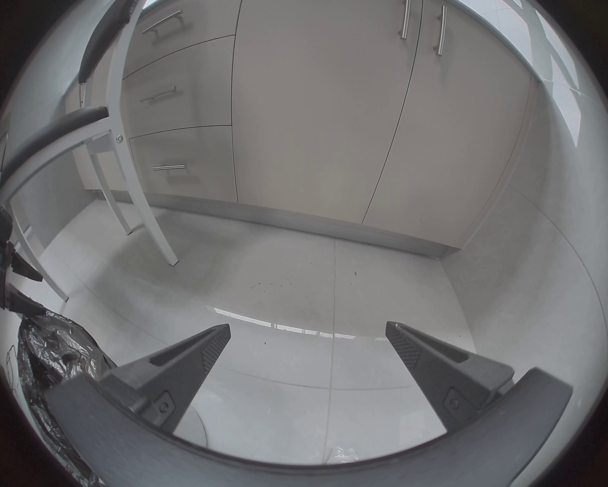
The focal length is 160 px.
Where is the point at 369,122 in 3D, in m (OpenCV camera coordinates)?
(0.139, -0.260, 0.290)

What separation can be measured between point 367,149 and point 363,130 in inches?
1.78

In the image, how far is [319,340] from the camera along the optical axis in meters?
0.328

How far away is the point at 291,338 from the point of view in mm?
323

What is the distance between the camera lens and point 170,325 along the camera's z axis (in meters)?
0.286

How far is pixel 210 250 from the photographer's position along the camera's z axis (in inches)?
18.40

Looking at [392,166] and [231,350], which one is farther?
[392,166]

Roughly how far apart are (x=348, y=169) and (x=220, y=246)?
43.3 centimetres

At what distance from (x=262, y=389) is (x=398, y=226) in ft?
1.737

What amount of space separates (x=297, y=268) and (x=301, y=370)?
261 millimetres

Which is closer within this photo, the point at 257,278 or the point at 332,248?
the point at 257,278

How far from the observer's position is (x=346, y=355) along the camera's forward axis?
306mm

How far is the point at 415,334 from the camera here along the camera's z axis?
66mm

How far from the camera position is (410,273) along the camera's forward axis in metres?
0.505

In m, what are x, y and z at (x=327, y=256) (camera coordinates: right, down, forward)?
(0.073, 0.042, 0.516)

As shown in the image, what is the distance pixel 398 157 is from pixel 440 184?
148 mm

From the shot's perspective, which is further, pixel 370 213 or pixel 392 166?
pixel 370 213

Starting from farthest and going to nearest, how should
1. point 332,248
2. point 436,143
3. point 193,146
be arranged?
point 332,248 → point 193,146 → point 436,143

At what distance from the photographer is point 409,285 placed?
1.520 ft

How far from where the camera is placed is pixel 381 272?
49.4cm

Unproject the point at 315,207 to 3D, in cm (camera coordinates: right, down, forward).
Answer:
(3.0, -10.1, 45.7)

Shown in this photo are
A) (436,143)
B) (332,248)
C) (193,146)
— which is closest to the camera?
(436,143)

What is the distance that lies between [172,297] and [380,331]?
0.527 meters
